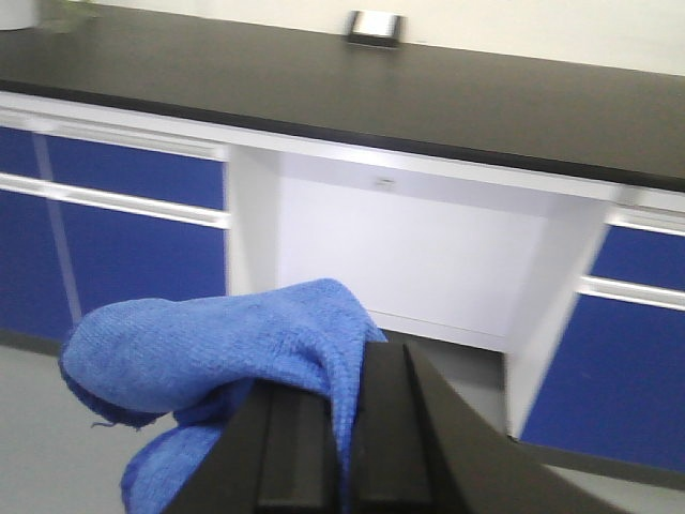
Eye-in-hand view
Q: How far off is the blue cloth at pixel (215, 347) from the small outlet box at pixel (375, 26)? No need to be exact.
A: As the crow flies, the small outlet box at pixel (375, 26) to the blue cloth at pixel (215, 347) is 147 centimetres.
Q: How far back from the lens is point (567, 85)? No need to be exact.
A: The range from the camera to point (567, 85) is 123 centimetres.
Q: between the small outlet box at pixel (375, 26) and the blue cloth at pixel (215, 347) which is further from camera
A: Ranking the small outlet box at pixel (375, 26) and the blue cloth at pixel (215, 347) by depth, the farther comes out as the small outlet box.
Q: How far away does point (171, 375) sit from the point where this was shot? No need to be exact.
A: In this image, the depth of point (171, 375) is roughly 12 centimetres.
